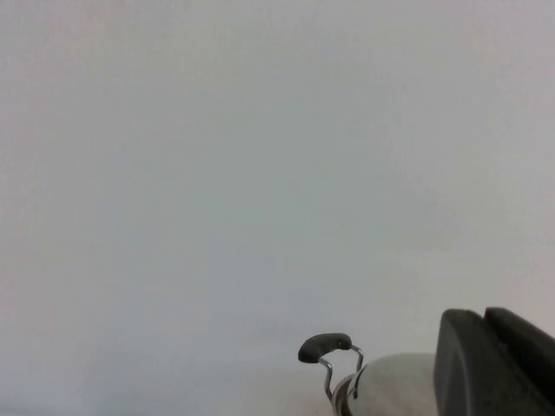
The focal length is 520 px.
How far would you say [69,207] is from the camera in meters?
0.558

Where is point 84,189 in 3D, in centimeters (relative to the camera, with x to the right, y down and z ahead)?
(-20.1, -2.7, 55.7)

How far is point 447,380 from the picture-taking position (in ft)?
0.347

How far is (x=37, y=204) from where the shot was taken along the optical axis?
55.5cm

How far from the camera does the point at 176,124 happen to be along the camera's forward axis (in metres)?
0.556

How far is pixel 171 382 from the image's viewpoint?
23.34 inches

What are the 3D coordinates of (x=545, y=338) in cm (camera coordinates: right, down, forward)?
(4.9, 2.3, 9.6)

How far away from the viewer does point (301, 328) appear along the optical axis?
0.595m

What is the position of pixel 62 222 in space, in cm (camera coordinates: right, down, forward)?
(-22.5, 0.8, 55.9)

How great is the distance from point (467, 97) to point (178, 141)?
317 mm

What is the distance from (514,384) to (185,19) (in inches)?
20.96

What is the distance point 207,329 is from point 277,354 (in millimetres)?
85

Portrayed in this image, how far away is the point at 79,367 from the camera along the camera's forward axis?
1.912 ft

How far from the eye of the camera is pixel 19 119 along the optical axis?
543mm

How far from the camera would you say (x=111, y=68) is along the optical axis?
0.545 meters

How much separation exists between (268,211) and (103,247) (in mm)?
182

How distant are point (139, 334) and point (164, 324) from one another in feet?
0.098

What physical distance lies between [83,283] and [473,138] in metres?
0.455
